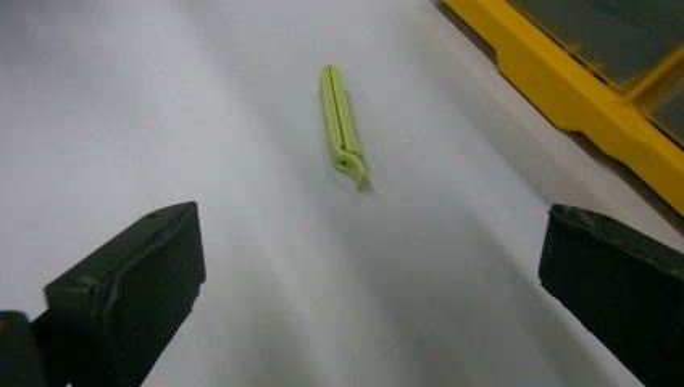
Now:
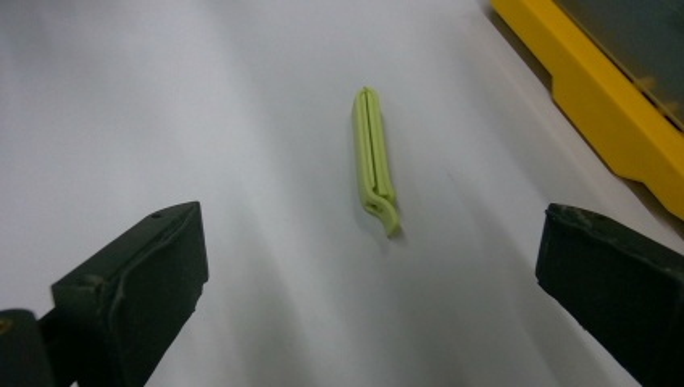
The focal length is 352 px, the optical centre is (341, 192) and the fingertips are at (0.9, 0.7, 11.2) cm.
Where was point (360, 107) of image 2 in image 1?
[325, 81]
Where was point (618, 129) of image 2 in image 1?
[556, 88]
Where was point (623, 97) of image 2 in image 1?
[557, 61]
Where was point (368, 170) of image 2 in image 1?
[335, 132]
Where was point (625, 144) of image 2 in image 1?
[563, 100]
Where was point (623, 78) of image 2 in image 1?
[555, 45]
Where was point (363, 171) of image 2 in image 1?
[331, 133]
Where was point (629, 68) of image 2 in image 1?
[559, 37]
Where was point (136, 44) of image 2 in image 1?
[116, 43]
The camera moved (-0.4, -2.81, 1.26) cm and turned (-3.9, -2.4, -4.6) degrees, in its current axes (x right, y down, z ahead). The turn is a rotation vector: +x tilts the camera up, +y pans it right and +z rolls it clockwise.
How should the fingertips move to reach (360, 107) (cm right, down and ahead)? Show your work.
Same point in image 1: (325, 81)
Lens distortion: small
Corrected for the turn = (325, 81) rotated by (3.9, 2.4, 4.6) degrees = (350, 54)
Parallax in y = 54 - 107 = -53 px
Pixels from centre = 54 - 192 = -138 px
Depth = (focal length * move down - pixels from centre * move ahead) / parallax = (352 * (-2.81) - (-138) * 1.26) / (-53) = (-989.12 - (-173.88)) / (-53) = -815.24 / (-53) = 15.4 cm
Right of the camera = (x - centre x) * depth / focal length = (360 - 341) * 15.4 / 352 = 0.8 cm
Down from the camera = (y - centre y) * depth / focal length = (107 - 192) * 15.4 / 352 = -3.7 cm
Offset = (right, down, depth) - fingertips = (0.8, -3.7, 15.4) - (0.9, 0.7, 11.2) = (-0.1, -4.4, 4.2) cm
Between the fingers? no
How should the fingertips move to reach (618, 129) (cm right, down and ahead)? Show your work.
Same point in image 1: (556, 88)
Lens distortion: small
Corrected for the turn = (556, 88) rotated by (3.9, 2.4, 4.6) degrees = (591, 77)
Parallax in y = 77 - 129 = -52 px
Pixels from centre = 77 - 192 = -115 px
Depth = (focal length * move down - pixels from centre * move ahead) / parallax = (352 * (-2.81) - (-115) * 1.26) / (-52) = (-989.12 - (-144.9)) / (-52) = -844.22 / (-52) = 16.2 cm
Right of the camera ≈ 12.9 cm
Down from the camera ≈ -2.9 cm
Offset = (right, down, depth) - fingertips = (12.9, -2.9, 16.2) - (0.9, 0.7, 11.2) = (12.0, -3.6, 5.0) cm
Between the fingers? no
